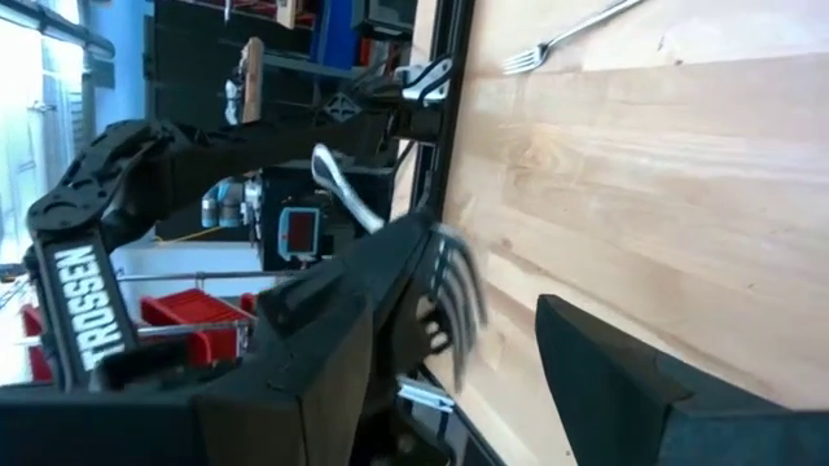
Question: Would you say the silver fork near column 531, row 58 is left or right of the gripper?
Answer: Right

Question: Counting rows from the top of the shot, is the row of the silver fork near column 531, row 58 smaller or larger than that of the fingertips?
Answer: Smaller

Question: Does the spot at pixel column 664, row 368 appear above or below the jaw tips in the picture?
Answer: Below

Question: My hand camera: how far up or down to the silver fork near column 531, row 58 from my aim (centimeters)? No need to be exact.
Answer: Up 7 centimetres

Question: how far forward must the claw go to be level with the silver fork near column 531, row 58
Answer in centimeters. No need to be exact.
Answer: ~38 centimetres

